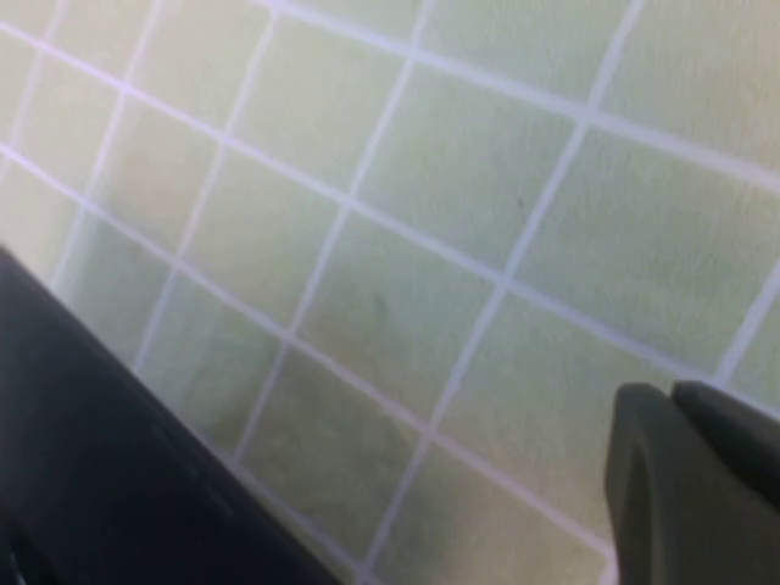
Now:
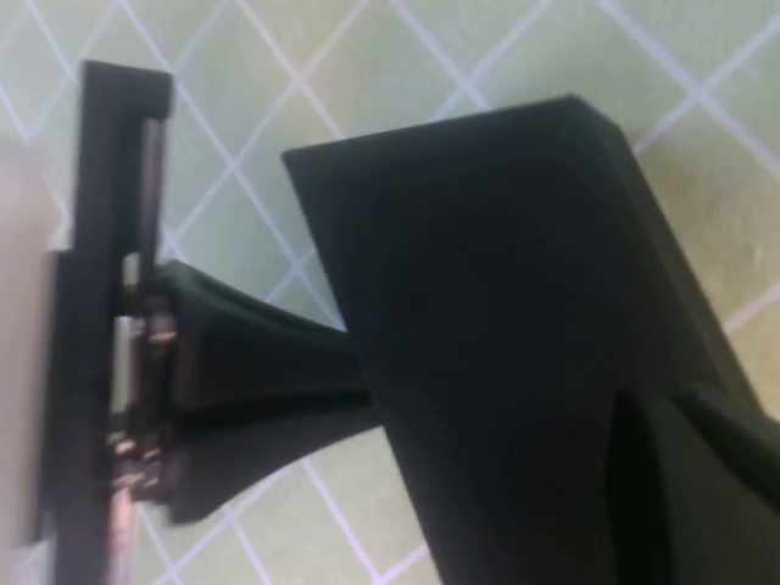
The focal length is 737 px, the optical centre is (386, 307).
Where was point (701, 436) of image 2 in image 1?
on the gripper
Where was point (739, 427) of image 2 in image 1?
on the gripper
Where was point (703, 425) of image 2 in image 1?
on the gripper
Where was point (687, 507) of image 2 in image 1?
on the gripper
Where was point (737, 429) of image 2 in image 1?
on the gripper
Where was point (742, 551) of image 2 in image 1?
on the gripper
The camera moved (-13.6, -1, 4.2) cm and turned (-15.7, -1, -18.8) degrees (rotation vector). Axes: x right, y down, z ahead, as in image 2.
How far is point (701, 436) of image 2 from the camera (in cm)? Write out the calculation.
Same point in image 1: it moves with the camera, so can't triangulate
Estimated depth ≈ 9.6 cm
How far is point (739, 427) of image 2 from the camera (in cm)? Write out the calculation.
Same point in image 1: it moves with the camera, so can't triangulate
Estimated depth ≈ 9.7 cm
